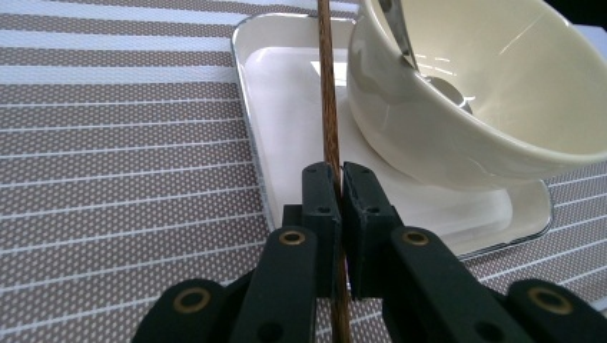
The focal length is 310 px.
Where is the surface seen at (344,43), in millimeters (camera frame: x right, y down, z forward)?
(26, -83, 201)

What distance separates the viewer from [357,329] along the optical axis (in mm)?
110

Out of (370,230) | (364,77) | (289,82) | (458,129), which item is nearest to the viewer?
(370,230)

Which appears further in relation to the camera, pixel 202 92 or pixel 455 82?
pixel 455 82

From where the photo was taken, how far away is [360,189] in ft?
0.290

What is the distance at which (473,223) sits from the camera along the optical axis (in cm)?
15.8

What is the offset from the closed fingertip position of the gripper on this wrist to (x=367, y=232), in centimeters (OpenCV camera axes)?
(0.6, 0.8, -3.7)

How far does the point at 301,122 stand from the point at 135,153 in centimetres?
7.9

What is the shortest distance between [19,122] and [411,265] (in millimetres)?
159

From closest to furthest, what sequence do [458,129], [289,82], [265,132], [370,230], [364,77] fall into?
[370,230] → [458,129] → [364,77] → [265,132] → [289,82]

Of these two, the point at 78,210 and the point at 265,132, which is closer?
the point at 78,210

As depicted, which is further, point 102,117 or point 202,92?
point 202,92

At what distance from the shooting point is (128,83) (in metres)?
0.150

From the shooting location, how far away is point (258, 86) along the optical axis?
0.168 m

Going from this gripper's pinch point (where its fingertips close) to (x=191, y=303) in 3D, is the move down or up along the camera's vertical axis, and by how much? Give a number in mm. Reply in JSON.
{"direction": "down", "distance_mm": 16}

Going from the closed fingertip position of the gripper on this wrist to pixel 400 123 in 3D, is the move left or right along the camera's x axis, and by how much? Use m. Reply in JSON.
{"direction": "right", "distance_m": 0.026}

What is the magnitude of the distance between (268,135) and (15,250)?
0.342 ft

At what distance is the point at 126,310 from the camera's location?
4.13 inches

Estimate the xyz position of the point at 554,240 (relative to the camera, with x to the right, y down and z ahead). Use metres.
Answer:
(0.139, 0.039, 0.171)

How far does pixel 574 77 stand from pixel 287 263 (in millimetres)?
170

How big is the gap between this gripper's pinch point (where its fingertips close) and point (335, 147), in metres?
0.021

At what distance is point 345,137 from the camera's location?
16.5cm

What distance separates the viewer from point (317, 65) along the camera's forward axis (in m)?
0.188

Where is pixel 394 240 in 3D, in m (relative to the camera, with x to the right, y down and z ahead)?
(0.021, 0.016, 0.071)

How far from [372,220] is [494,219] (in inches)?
4.78

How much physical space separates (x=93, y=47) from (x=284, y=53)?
0.325ft

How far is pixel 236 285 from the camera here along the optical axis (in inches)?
2.58
